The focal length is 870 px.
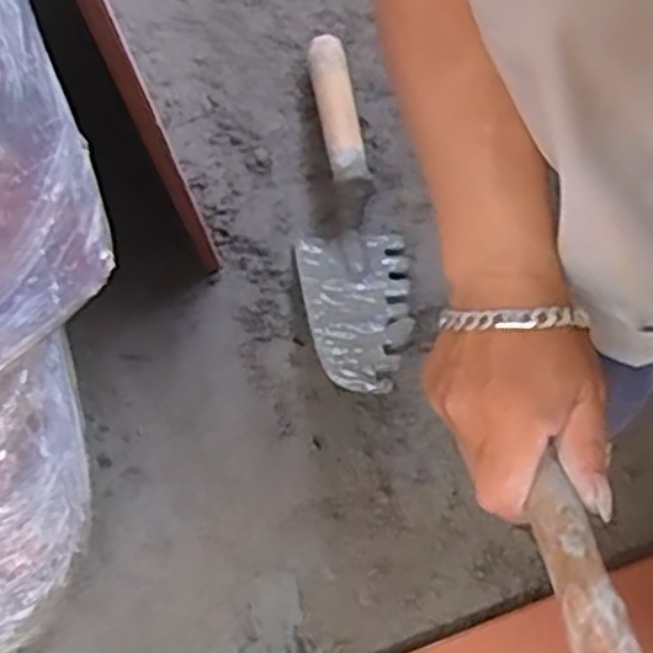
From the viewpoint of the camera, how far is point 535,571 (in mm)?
515

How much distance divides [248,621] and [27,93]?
0.318m

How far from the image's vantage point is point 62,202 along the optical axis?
33.2 cm

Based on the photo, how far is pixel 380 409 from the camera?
570 mm

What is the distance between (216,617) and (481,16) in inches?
14.44

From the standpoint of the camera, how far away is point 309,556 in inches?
20.57

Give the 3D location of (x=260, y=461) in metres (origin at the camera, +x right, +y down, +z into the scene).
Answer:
(-0.042, 0.085, 0.555)

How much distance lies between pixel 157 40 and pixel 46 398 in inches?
17.02

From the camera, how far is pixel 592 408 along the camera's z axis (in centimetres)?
40.6

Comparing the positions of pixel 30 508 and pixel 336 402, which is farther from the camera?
pixel 336 402

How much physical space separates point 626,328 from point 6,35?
1.168 feet

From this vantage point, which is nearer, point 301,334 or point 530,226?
point 530,226

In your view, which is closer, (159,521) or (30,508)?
(30,508)

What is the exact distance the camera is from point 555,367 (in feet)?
1.304

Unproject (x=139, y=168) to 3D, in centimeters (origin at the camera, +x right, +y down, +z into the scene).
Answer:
(-21.7, -18.4, 101.1)

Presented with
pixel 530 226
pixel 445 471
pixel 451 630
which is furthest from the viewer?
pixel 445 471

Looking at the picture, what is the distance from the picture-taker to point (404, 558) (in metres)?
0.519

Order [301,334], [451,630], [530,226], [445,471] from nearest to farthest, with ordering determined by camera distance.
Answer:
[530,226] < [451,630] < [445,471] < [301,334]

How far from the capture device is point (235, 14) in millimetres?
773

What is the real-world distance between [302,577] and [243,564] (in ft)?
0.119

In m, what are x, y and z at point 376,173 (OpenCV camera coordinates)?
(0.039, -0.120, 0.675)

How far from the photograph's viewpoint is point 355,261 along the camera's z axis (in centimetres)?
61.4

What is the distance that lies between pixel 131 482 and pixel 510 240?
28.4 cm
